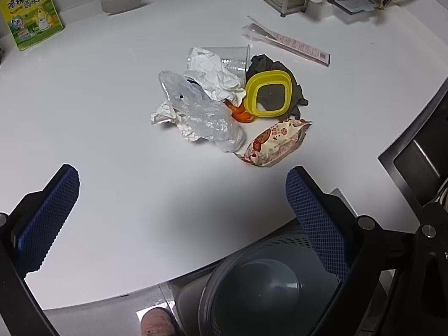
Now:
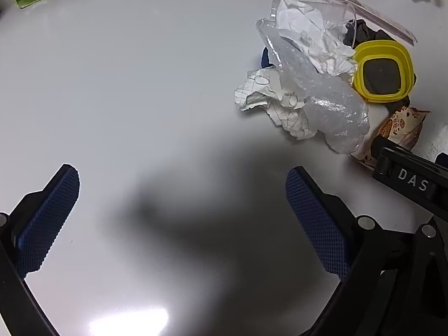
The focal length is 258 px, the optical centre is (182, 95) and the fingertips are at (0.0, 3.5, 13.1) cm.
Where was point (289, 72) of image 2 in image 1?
[179, 101]
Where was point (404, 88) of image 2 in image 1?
[286, 105]
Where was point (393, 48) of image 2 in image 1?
[281, 75]
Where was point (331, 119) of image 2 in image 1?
[201, 129]
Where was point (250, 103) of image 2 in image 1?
[158, 121]
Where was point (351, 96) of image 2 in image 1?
[217, 115]
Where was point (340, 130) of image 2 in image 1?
[208, 135]
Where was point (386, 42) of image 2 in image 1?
[276, 72]
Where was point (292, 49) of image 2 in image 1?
[189, 85]
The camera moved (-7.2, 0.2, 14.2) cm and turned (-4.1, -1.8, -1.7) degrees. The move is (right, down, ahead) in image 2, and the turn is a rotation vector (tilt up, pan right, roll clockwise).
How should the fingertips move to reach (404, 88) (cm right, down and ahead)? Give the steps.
Match in image 1: (286, 105)
Lens distortion: too large to triangulate
Estimated depth: about 19.1 cm
Right of the camera: about 22.7 cm
Down from the camera: about -0.7 cm
From the fingertips = (right, down, depth) - fingertips = (22.7, -0.7, 19.1) - (0.0, 3.5, 13.1) = (22.7, -4.2, 6.0) cm
Is that point where the fingertips would close? no
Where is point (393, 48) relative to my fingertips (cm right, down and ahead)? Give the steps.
Match in image 1: (281, 75)
Lens distortion: too large to triangulate
Estimated depth: about 20.6 cm
Right of the camera: about 22.7 cm
Down from the camera: about -5.1 cm
From the fingertips = (right, down, depth) - fingertips = (22.7, -5.1, 20.6) - (0.0, 3.5, 13.1) = (22.7, -8.6, 7.5) cm
Is that point where the fingertips would close? no
